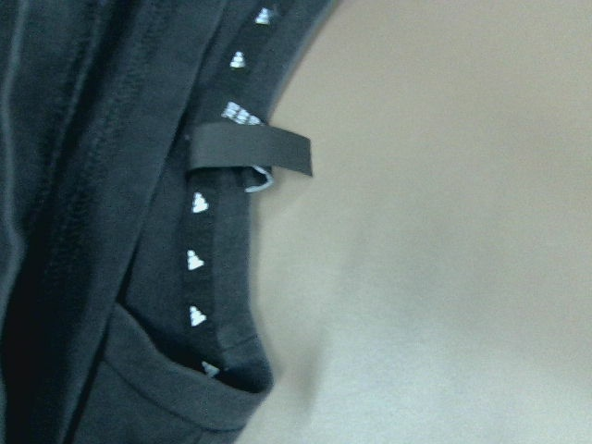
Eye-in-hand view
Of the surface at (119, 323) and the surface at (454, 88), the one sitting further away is the surface at (454, 88).
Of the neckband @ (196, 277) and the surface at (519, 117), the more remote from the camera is the surface at (519, 117).
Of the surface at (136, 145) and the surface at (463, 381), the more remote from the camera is the surface at (463, 381).
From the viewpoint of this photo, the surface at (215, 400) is 15.1 cm away.
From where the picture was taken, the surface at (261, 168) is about 16.6 cm away.
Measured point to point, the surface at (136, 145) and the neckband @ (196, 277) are 5.3 cm apart.
